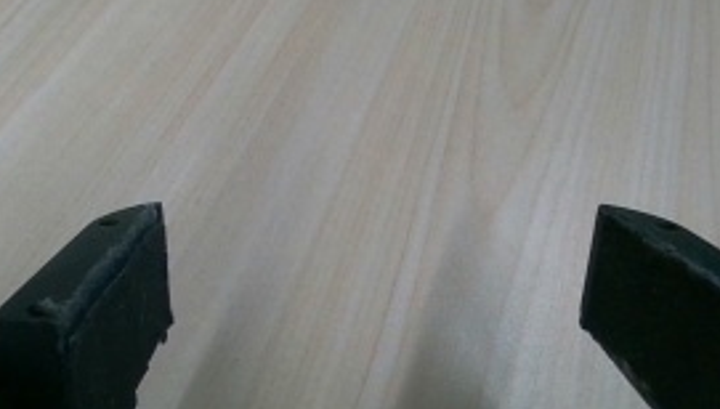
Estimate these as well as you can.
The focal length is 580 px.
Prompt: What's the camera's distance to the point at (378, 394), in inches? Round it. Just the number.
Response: 5

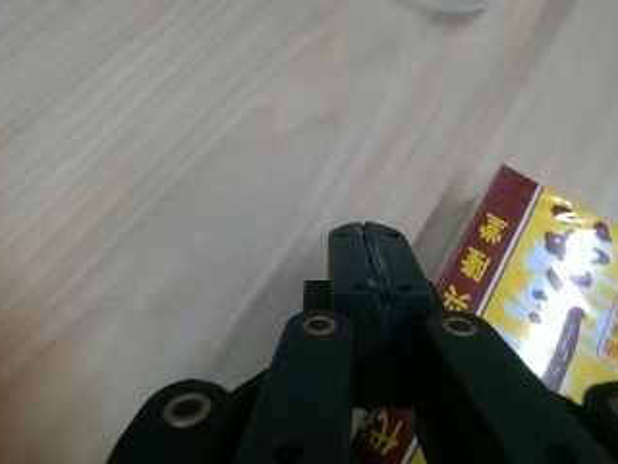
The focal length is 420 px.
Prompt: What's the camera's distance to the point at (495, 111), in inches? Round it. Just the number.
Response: 6

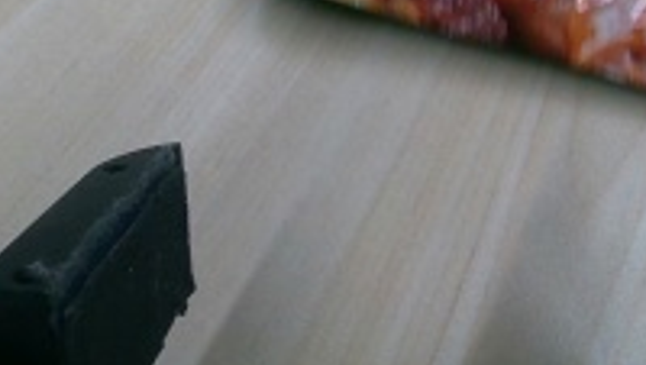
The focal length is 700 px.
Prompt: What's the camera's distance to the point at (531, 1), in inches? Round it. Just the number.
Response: 6

